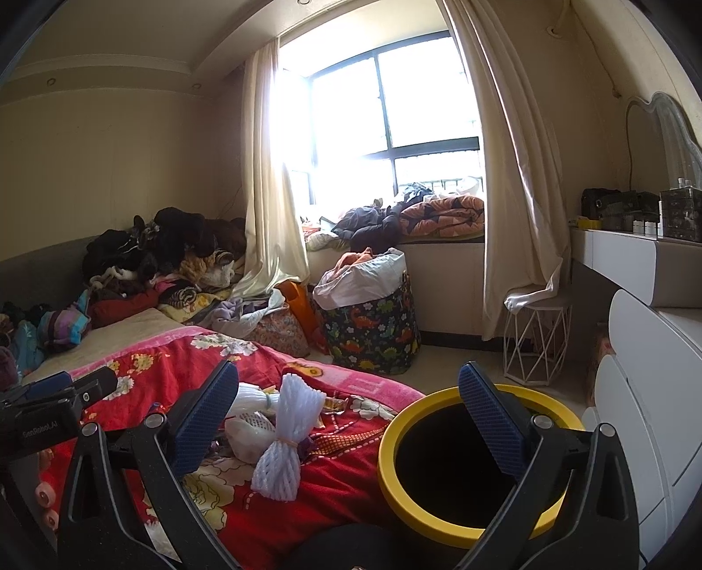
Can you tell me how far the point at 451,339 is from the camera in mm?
1544

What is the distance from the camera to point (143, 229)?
1.54 metres

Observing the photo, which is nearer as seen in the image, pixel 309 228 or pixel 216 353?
pixel 216 353

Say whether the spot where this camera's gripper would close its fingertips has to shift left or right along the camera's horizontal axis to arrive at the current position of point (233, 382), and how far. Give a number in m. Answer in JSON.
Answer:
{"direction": "left", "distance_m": 0.054}

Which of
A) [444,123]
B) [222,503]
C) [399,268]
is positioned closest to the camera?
[222,503]

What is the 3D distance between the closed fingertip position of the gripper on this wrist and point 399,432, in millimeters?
239

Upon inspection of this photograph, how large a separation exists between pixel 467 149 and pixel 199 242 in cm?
214.1

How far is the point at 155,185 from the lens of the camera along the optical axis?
6.438 ft

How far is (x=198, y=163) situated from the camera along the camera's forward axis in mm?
2315

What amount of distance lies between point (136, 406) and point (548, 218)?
4.907ft

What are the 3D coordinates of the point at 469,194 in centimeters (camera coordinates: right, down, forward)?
(69.0, -54.1, 137.3)

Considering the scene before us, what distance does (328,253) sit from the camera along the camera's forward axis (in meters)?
1.91

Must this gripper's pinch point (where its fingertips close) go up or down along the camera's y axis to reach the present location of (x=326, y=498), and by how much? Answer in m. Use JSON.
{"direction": "down", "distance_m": 0.197}

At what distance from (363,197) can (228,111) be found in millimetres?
1798

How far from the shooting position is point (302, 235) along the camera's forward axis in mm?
1936

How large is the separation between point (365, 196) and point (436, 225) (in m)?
1.14

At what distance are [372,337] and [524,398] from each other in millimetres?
1019

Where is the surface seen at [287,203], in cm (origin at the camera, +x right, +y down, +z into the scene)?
(-45.2, -62.6, 188.6)

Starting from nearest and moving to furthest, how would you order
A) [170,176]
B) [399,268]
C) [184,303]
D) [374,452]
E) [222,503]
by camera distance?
1. [222,503]
2. [374,452]
3. [399,268]
4. [184,303]
5. [170,176]

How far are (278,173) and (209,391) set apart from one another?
6.731 ft

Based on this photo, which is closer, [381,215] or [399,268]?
[399,268]

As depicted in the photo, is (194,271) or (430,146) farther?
(430,146)

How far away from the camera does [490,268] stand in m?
1.18

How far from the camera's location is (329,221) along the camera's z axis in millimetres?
2192

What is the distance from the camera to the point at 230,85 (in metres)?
2.13

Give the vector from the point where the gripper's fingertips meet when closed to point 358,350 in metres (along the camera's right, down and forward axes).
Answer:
(0.049, 0.282, 1.243)

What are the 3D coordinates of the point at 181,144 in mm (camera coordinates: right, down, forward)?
(-1750, -1506, 2124)
